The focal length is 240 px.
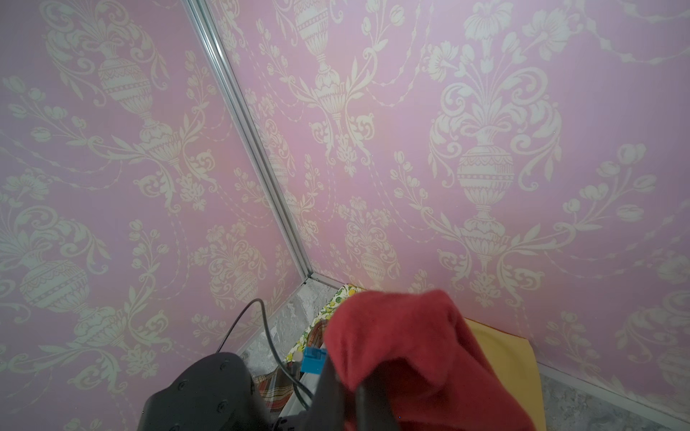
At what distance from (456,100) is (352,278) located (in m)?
0.581

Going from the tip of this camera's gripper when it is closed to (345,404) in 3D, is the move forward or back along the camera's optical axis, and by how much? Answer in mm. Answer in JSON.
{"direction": "back", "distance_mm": 29}

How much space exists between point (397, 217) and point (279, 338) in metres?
0.482

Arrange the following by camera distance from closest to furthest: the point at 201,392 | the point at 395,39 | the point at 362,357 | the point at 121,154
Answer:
the point at 362,357 → the point at 201,392 → the point at 395,39 → the point at 121,154

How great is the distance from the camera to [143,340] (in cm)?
57.1

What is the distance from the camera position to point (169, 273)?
1.964 ft

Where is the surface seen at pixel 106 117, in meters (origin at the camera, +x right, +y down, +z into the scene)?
(-0.482, -0.175, 0.486)

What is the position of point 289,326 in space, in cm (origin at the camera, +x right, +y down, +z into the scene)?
(-17.0, 32.8, 72.7)

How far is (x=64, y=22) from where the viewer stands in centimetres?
43.2

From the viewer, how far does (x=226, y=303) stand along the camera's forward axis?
72.0 centimetres

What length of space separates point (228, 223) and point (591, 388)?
34.36 inches

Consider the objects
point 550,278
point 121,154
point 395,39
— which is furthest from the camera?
point 121,154

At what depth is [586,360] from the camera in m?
0.439

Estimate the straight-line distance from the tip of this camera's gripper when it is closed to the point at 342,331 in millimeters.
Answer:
21

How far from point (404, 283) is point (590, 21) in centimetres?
54.5

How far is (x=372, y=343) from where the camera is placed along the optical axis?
74 mm

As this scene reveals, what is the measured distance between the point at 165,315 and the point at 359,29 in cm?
73.2

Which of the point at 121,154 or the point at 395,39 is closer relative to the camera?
the point at 395,39

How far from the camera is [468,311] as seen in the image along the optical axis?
1.812 feet

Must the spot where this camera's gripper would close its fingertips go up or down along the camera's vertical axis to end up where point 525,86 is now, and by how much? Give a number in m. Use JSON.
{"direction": "up", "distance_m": 0.197}

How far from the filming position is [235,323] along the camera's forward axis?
736mm

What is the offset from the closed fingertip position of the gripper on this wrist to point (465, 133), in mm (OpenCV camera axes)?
(185, -161, 280)

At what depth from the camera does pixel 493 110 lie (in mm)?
338

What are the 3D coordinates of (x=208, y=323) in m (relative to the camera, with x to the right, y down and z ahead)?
(-0.391, 0.302, 0.686)

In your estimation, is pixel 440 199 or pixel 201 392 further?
pixel 440 199

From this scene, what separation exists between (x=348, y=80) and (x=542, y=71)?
28.9 centimetres

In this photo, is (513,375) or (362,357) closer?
(362,357)
